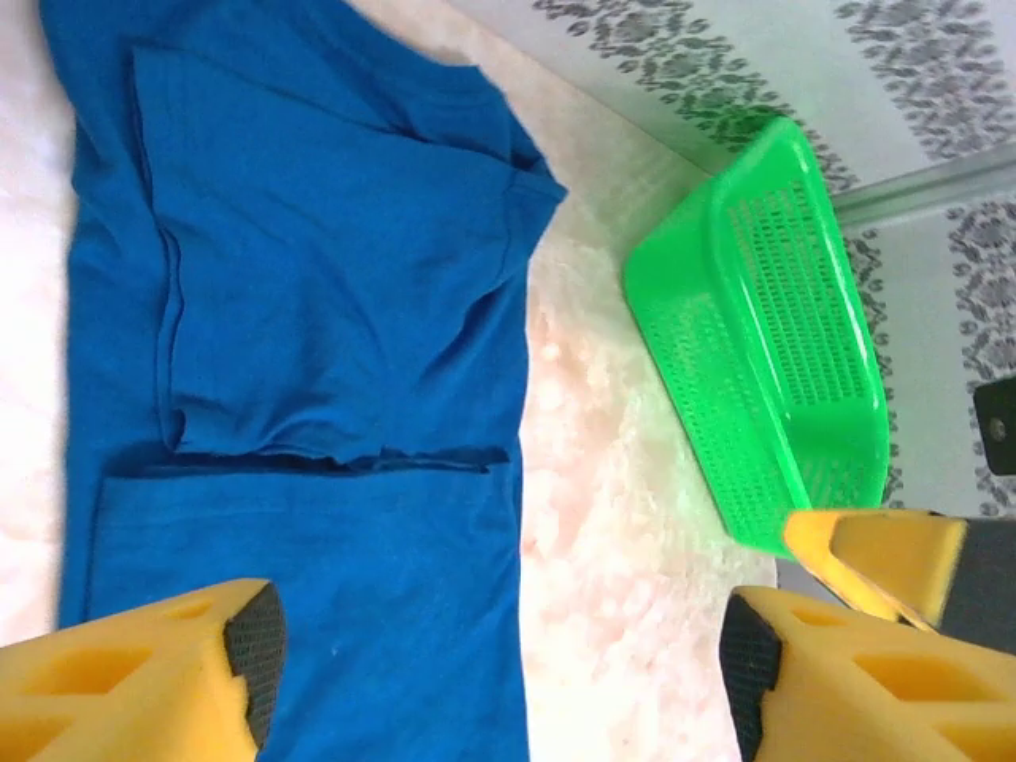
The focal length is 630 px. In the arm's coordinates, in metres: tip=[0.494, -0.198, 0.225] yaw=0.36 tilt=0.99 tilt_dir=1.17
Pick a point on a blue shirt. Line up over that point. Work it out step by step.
Blue shirt: pixel (319, 319)
Going straight down, the gripper lands at: (113, 549)
Gap right in the picture ≈ 0.073 m
Gap up in the picture ≈ 0.103 m
Picture right, in the arm's axes = (cos(yaw), sin(yaw)) = (cos(0.36), sin(0.36)) = (0.936, 0.352)
Picture up, in the arm's axes = (-sin(yaw), cos(yaw)) = (-0.352, 0.936)
Move = gap right × picture right + gap up × picture up = 0.073 × (0.936, 0.352) + 0.103 × (-0.352, 0.936) = (0.032, 0.122) m
Target = tip + move = (0.494, -0.198) + (0.032, 0.122) = (0.526, -0.076) m
Distance to move = √(0.032² + 0.122²) = 0.126 m
Lined up before moving (within 0.02 m)? 0.126 ≥ 0.02, so no
